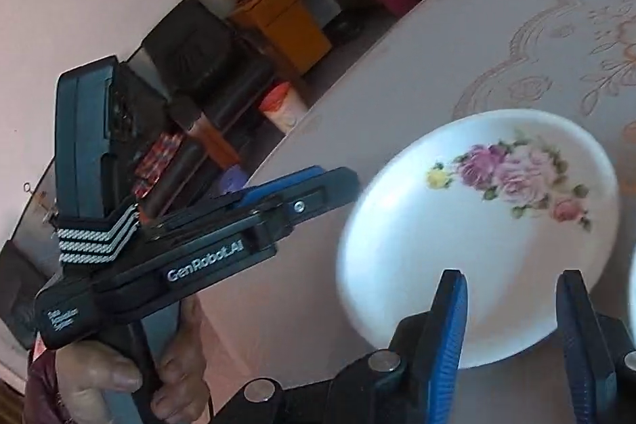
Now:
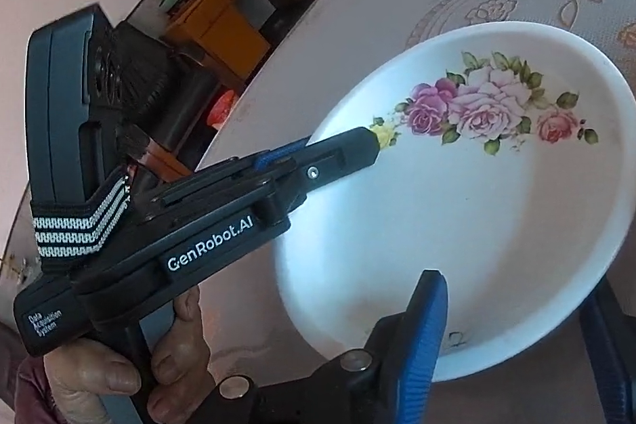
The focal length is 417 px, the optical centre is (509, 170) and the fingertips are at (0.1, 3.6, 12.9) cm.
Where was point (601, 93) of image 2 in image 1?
[598, 189]
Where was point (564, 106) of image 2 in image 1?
[577, 195]
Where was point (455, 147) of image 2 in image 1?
[491, 204]
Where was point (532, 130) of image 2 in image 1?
[549, 207]
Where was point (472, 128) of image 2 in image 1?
[507, 192]
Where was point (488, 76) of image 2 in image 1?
[529, 153]
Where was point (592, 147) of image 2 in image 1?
[585, 233]
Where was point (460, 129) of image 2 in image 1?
[498, 190]
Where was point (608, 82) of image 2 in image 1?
[603, 180]
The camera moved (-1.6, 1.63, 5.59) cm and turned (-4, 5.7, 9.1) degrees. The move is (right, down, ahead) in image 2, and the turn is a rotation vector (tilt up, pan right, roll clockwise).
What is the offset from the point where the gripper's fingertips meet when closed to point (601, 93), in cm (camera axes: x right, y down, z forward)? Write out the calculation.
Match in image 1: (598, 189)
Lens distortion: small
Corrected for the turn = (598, 189) rotated by (4, -5.7, -9.1) degrees = (555, 149)
Shift in y = 149 - 93 = 56 px
Pixels from centre = 149 - 170 = -21 px
Depth = (focal length · move down - pixels from centre · move ahead) / shift = (417 · 1.63 - (-21) · 5.59) / 56 = (679.71 - (-117.39)) / 56 = 797.1 / 56 = 14.2 cm
Right of the camera = (x - centre x) · depth / focal length = (601 - 509) · 14.2 / 417 = 3.1 cm
Down from the camera = (y - centre y) · depth / focal length = (93 - 170) · 14.2 / 417 = -2.6 cm
Offset = (right, down, depth) - fingertips = (3.1, -2.6, 14.2) - (0.1, 3.6, 12.9) = (3.0, -6.2, 1.3) cm
If I closed now, would that point be between the fingertips? no
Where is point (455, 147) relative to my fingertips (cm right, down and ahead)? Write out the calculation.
Match in image 1: (491, 204)
Lens distortion: small
Corrected for the turn = (491, 204) rotated by (4, -5.7, -9.1) degrees = (453, 181)
Shift in y = 181 - 147 = 34 px
Pixels from centre = 181 - 170 = 11 px
Depth = (focal length · move down - pixels from centre · move ahead) / shift = (417 · 1.63 - 11 · 5.59) / 34 = (679.71 - 61.49) / 34 = 618.22 / 34 = 18.2 cm
Right of the camera = (x - centre x) · depth / focal length = (455 - 509) · 18.2 / 417 = -2.4 cm
Down from the camera = (y - centre y) · depth / focal length = (147 - 170) · 18.2 / 417 = -1.0 cm
Offset = (right, down, depth) - fingertips = (-2.4, -1.0, 18.2) - (0.1, 3.6, 12.9) = (-2.5, -4.6, 5.3) cm
If I closed now, would that point be between the fingertips? no
